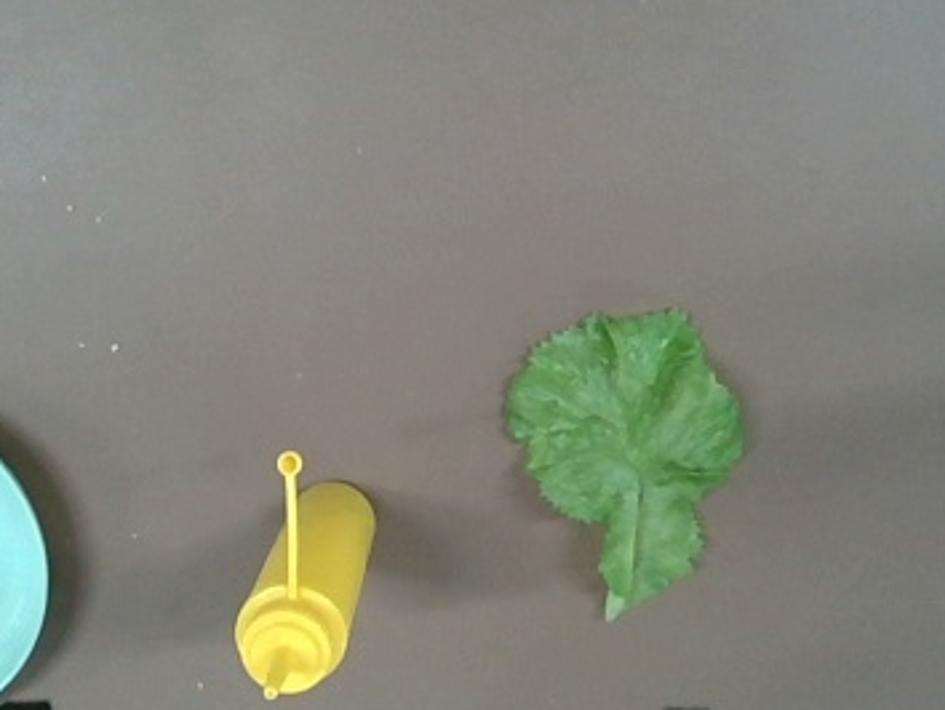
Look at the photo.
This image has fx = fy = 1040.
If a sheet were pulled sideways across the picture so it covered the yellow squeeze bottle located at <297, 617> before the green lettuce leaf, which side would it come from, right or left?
left
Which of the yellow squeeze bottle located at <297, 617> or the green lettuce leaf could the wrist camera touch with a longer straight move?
the green lettuce leaf
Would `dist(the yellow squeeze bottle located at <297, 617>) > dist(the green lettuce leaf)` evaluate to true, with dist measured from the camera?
no
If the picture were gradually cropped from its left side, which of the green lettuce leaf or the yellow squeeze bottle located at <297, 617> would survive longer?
the green lettuce leaf
